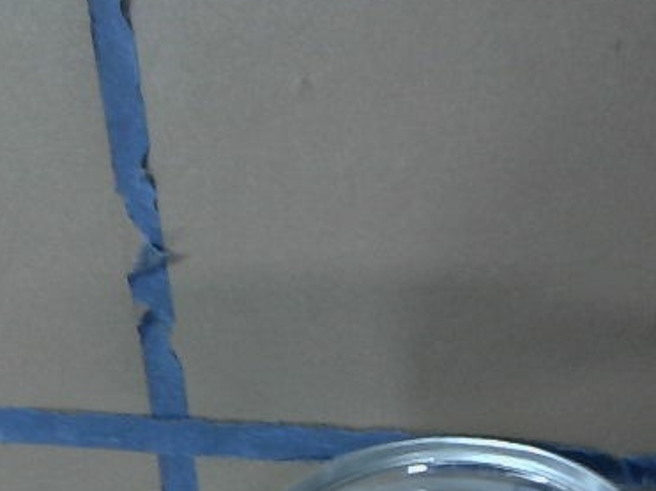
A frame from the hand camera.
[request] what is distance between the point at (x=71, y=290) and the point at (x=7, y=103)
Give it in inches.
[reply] Approximately 1.8 inches.
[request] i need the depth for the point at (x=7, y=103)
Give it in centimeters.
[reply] Approximately 19.2 centimeters.
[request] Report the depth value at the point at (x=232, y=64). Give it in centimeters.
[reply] Approximately 17.1 centimeters.
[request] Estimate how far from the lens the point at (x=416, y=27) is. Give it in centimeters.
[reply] Approximately 15.7 centimeters.
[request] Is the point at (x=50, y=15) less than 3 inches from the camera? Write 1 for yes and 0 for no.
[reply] 0
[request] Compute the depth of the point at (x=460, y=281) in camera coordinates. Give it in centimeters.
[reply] Approximately 16.7 centimeters.
